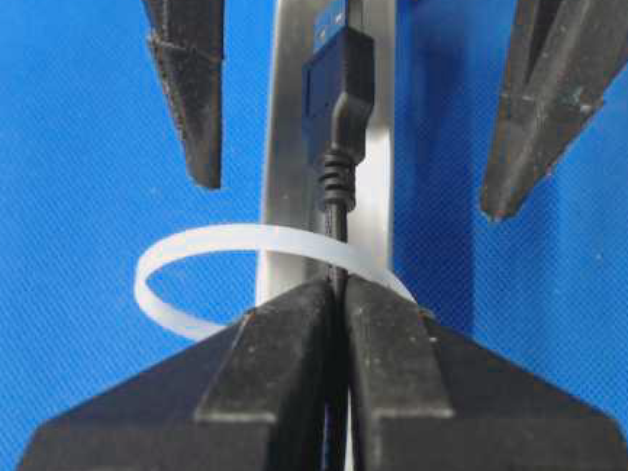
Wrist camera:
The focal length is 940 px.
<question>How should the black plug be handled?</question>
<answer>Hold its body; don't yank the cord.</answer>
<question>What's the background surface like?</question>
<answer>It is a blue surface with a fine texture.</answer>
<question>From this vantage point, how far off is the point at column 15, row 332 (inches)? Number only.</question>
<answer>9.0</answer>
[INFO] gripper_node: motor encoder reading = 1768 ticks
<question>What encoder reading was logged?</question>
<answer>The logged encoder reading was 1768 ticks.</answer>
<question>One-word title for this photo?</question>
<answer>Cable</answer>
